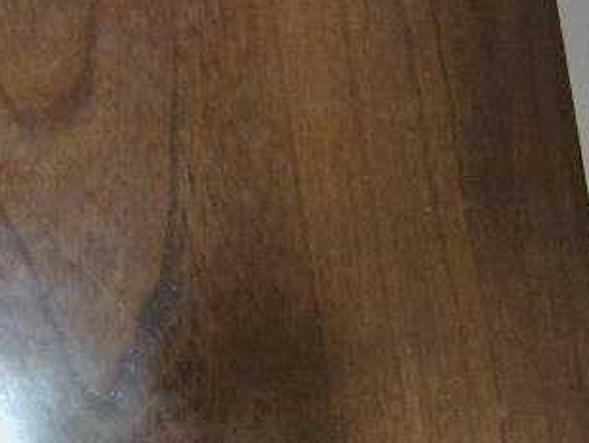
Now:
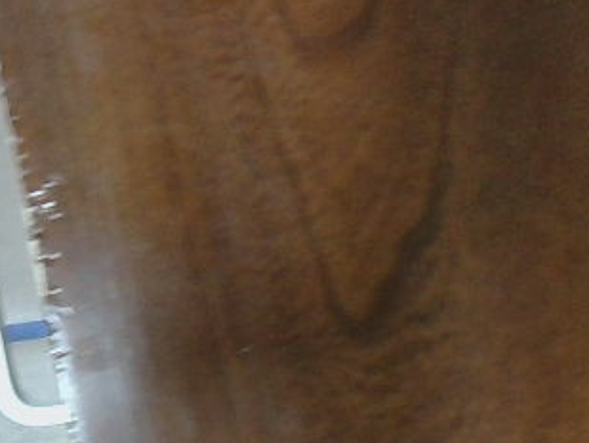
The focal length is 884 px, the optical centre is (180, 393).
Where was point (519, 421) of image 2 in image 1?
out of view
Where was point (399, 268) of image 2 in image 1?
[142, 335]
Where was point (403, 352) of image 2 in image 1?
[156, 420]
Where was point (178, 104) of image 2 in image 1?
out of view
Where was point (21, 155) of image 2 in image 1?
out of view
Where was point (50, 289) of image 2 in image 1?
out of view
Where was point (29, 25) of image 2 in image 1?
out of view
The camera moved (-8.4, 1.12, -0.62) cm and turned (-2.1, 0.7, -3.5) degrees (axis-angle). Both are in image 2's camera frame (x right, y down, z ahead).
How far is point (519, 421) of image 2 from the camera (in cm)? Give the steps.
Match in image 1: out of view, so can't triangulate
Depth by eye ≈ 29.4 cm
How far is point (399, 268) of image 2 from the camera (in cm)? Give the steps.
Match in image 1: (142, 335)
Lens distortion: small
Without the rotation = (142, 335) rotated by (2.1, -0.7, 3.5) degrees = (136, 300)
Parallax in x = 136 - 399 = -263 px
Pixels from centre = 136 - 180 = -44 px
Depth = (focal length × move right - pixels from centre × move ahead) / parallax = (884 × (-8.4) - (-44) × (-0.62)) / (-263) = (-7425.6 - 27.28) / (-263) = -7452.88 / (-263) = 28.3 cm
